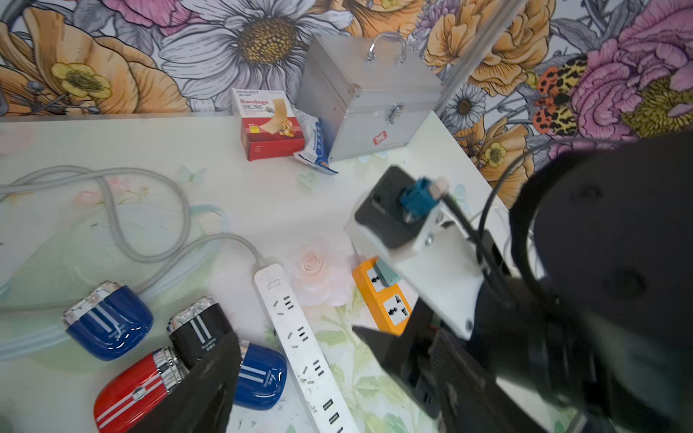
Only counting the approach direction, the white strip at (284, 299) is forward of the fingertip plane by 17.8 centimetres.
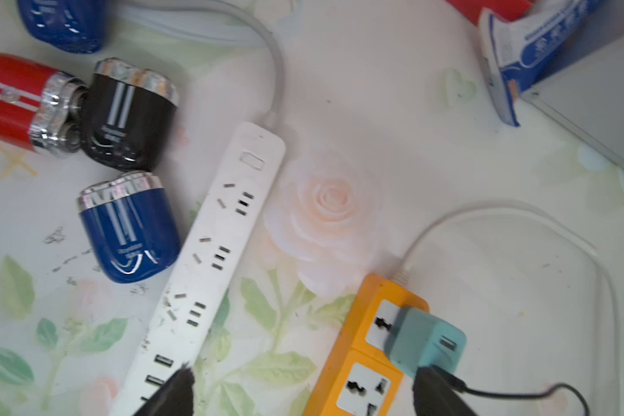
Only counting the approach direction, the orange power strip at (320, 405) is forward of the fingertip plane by 7.5 centimetres.
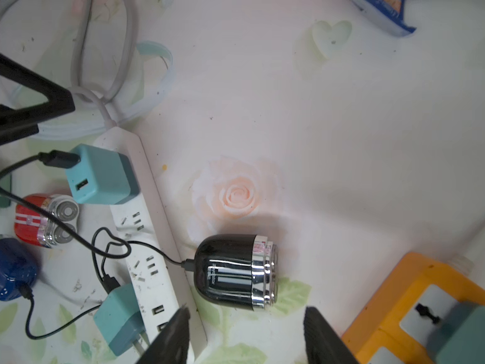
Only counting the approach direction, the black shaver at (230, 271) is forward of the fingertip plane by 6.2 centimetres.
